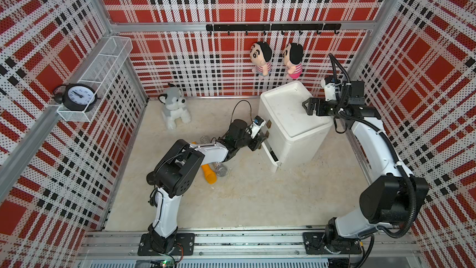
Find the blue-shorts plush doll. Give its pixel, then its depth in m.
(261, 53), 0.930 m
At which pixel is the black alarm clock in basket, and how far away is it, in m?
(78, 97), 0.649 m
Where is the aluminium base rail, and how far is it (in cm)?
(217, 251), 74.0 cm
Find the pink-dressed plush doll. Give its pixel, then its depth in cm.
(292, 54), 93.7 cm
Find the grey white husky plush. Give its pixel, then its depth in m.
(173, 111), 1.027 m
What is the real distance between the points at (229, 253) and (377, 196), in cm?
54.7
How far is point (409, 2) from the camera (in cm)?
77.1
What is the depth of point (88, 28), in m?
0.80
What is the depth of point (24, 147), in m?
0.53
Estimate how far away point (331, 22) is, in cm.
89.9
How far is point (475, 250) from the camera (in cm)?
56.7
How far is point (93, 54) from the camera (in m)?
0.80
